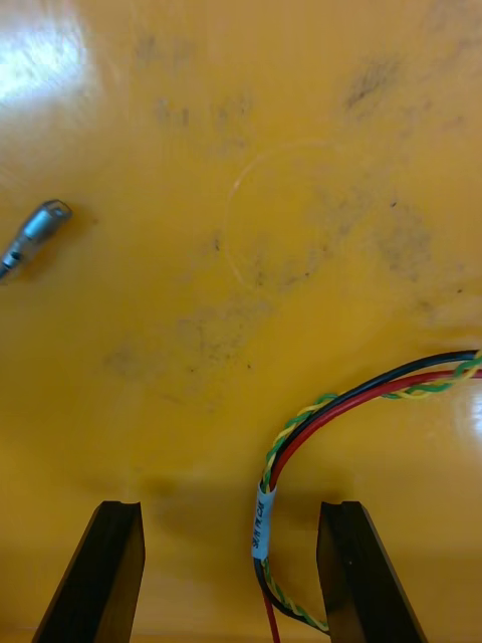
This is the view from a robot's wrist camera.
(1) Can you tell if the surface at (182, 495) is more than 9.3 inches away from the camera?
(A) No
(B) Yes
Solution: A
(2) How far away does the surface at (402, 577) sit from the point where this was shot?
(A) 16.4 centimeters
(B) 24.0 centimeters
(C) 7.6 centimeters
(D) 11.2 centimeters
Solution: D
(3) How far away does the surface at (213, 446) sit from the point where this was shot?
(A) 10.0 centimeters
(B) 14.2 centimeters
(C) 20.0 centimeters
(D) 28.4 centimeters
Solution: A
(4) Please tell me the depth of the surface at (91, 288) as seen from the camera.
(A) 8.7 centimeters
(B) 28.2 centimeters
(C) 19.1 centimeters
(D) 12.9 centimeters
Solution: A
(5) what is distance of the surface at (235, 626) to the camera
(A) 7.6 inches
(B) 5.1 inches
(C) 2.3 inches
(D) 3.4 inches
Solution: B
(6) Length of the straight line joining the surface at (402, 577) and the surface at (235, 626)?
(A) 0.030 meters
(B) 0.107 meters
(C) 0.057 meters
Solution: C
